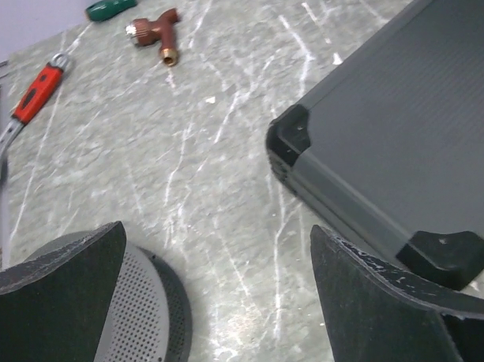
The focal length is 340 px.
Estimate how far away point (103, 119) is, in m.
0.506
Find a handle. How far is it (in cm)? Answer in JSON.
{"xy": [48, 79], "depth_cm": 53.5}
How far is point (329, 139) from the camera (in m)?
0.306
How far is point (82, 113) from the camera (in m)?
0.520
